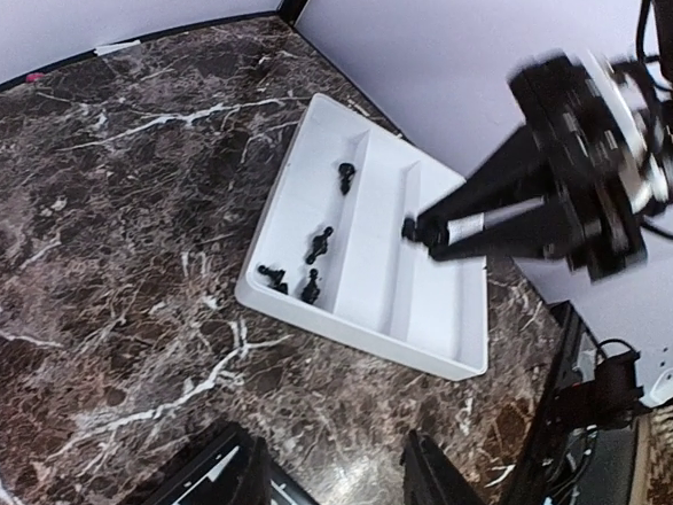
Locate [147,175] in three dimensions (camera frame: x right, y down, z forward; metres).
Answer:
(-0.181, -0.074, 0.342)

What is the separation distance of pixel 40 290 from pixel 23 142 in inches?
6.10

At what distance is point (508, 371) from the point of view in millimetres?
461

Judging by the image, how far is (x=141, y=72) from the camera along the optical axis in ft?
1.273

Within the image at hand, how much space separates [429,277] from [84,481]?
15.97 inches

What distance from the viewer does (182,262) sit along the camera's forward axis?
1.065 ft

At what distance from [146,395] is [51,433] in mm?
83

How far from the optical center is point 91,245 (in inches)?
11.32

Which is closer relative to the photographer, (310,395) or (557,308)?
(310,395)

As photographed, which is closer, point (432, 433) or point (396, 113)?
point (432, 433)

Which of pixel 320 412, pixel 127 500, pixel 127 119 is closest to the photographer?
pixel 127 500

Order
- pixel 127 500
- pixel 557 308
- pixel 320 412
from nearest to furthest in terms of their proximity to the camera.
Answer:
pixel 127 500, pixel 320 412, pixel 557 308

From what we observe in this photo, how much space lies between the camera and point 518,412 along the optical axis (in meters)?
0.439

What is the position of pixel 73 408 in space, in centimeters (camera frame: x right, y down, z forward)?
(-19.2, 11.5, 22.9)

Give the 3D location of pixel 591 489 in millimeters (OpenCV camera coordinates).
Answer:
(394, 365, 443)

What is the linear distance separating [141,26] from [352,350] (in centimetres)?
48.6

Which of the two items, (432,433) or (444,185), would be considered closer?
(432,433)

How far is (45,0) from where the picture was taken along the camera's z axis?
10.78 inches

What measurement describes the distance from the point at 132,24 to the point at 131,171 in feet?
0.797

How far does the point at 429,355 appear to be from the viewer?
1.188 ft

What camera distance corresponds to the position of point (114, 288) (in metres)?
0.284

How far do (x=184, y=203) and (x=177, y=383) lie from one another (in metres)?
0.165

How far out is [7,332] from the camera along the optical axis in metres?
0.223
